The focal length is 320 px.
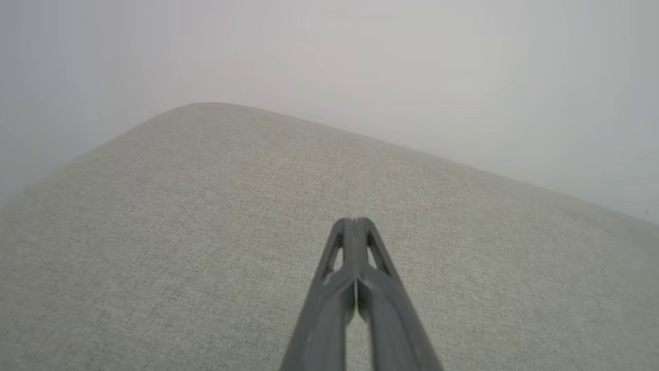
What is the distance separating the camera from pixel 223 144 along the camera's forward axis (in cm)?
38.5

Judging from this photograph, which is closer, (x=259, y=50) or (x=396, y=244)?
(x=396, y=244)

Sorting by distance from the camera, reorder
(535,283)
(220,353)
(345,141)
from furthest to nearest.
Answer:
(345,141) > (535,283) > (220,353)

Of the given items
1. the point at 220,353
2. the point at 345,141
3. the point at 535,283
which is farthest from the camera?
the point at 345,141

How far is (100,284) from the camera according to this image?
0.212 meters

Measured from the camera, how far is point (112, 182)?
304mm

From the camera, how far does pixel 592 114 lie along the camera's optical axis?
0.558 metres

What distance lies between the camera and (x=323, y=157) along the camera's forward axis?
390 mm

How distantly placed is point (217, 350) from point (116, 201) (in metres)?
0.164

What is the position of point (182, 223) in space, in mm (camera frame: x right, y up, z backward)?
(-116, -30, -265)

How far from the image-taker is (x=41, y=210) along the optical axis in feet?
0.863

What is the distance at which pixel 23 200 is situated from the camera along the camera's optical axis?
0.271 metres

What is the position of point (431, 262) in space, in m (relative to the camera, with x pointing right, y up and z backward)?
(0.086, -0.064, -0.267)

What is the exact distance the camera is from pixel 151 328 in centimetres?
19.5

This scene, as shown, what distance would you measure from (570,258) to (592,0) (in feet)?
1.463

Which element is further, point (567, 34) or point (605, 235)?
point (567, 34)

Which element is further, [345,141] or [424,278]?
[345,141]

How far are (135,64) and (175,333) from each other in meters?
0.651

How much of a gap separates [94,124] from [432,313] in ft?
2.768

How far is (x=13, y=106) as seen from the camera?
755 mm

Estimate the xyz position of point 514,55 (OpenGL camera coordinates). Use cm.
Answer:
(32.4, 22.9, -53.3)

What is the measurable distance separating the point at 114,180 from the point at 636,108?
0.813 m

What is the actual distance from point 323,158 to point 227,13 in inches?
15.12
